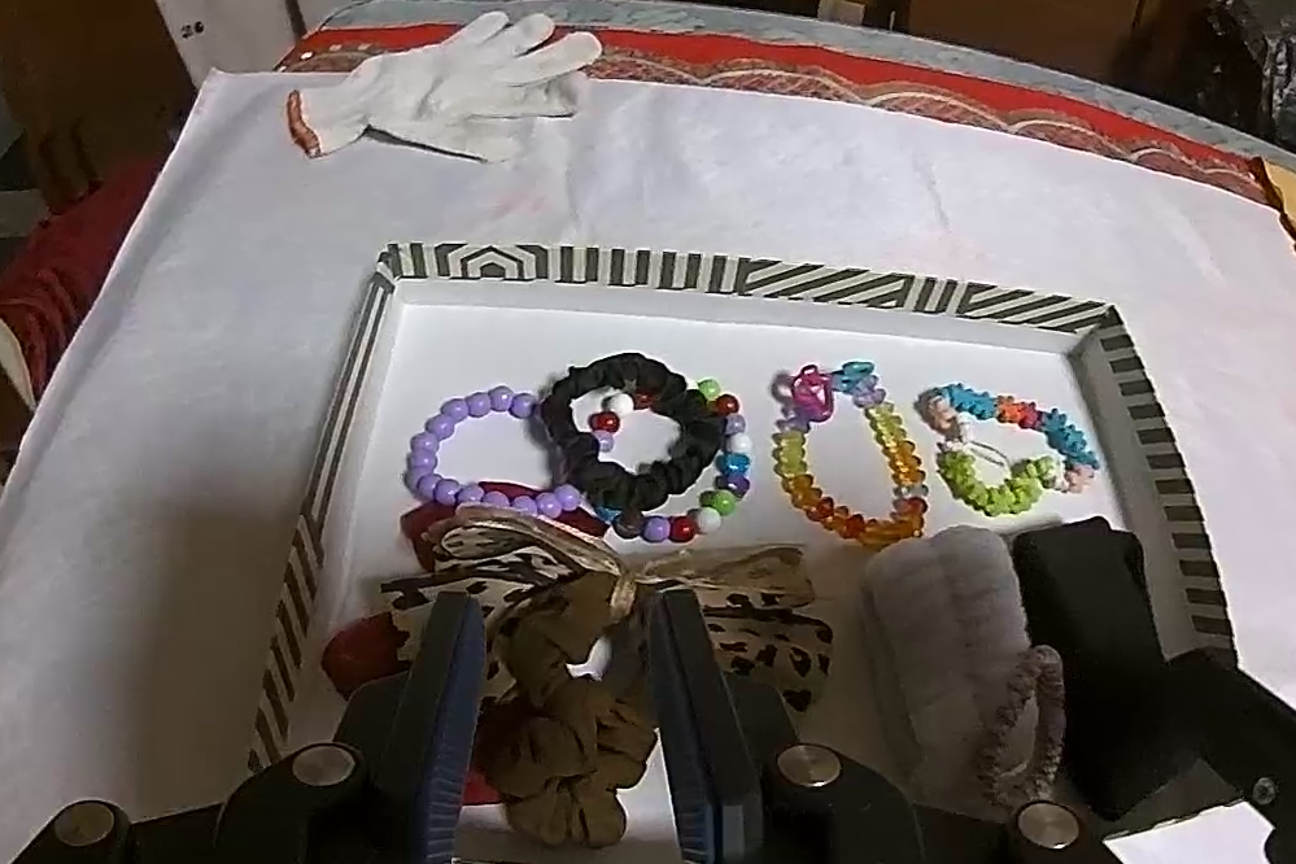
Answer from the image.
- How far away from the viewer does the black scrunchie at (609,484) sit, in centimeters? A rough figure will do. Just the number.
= 28
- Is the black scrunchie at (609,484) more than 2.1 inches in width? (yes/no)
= Yes.
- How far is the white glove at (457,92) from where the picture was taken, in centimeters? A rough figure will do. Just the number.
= 44
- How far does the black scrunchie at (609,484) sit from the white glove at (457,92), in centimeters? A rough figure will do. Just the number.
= 28
